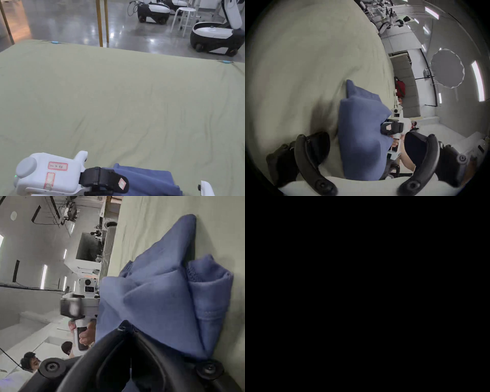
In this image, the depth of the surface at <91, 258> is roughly 702 centimeters.
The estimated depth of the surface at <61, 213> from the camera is 508 centimeters.
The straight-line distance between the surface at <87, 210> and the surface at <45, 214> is 310 centimeters.
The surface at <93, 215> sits 619 centimeters from the camera.
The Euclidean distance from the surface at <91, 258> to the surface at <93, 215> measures 300 centimeters.
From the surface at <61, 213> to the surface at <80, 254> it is 294 centimeters.
